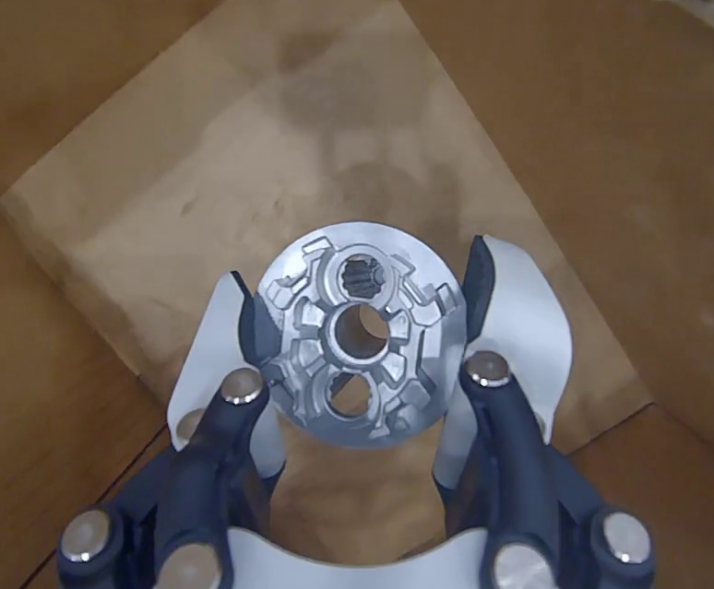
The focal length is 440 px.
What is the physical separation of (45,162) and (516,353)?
241mm

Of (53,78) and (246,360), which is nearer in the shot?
(246,360)

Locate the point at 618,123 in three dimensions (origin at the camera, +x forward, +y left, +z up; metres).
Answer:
(0.104, -0.065, 0.042)

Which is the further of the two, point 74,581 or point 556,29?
point 556,29

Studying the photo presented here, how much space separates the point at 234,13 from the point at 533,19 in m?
0.151

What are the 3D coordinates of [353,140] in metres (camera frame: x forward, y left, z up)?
(0.210, 0.003, 0.071)

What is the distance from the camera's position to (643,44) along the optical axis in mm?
79

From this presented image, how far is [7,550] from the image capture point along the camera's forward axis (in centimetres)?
14.7

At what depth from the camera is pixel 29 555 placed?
15.2cm

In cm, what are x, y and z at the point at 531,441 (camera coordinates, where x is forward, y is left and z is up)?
(7.5, -2.9, -2.5)

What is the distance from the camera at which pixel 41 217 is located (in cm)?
22.7

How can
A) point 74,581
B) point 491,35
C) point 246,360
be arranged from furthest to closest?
1. point 491,35
2. point 246,360
3. point 74,581

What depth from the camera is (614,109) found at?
0.331 ft

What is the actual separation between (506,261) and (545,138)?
0.231ft

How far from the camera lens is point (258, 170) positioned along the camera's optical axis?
0.708 feet

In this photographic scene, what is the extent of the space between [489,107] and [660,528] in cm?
18.7

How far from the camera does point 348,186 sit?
0.215m

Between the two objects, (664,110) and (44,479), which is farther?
(44,479)

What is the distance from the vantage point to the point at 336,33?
0.650 ft

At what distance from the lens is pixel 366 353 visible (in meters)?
0.115

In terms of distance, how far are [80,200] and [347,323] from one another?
180 mm

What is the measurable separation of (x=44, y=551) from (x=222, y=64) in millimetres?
204

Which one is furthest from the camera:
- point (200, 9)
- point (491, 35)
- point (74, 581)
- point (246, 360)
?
point (200, 9)
